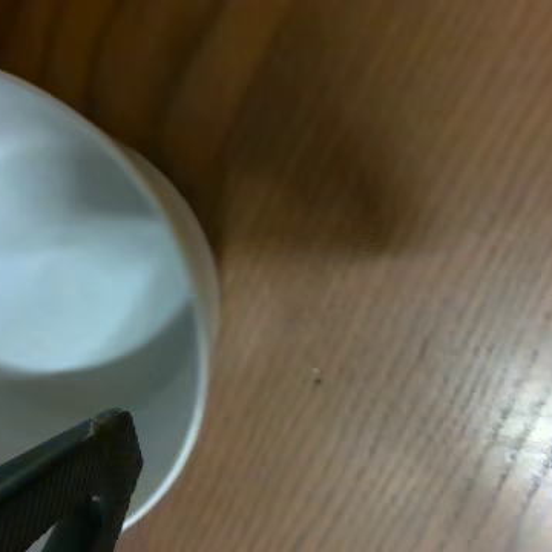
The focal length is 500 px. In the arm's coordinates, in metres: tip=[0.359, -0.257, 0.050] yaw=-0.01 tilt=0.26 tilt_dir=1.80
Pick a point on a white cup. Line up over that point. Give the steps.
White cup: pixel (36, 285)
Going straight down, the gripper lands at: (353, 352)
Gap right in the picture: about -0.101 m
Gap up in the picture: about 0.019 m
Picture right, in the arm's axes = (cos(yaw), sin(yaw)) = (cos(-0.01), sin(-0.01)) = (1.000, -0.010)
Picture up, in the arm's axes = (-sin(yaw), cos(yaw)) = (0.010, 1.000)
Move = gap right * picture right + gap up * picture up = -0.101 * (1.000, -0.010) + 0.019 * (0.010, 1.000) = (-0.101, 0.020) m
New position = tip + move = (0.359, -0.257) + (-0.101, 0.020) = (0.258, -0.237) m
Distance to move = sqrt((-0.101)^2 + 0.020^2) = 0.103 m
Lined up before the move (within 0.02 m)? 0.103 >= 0.02, so no
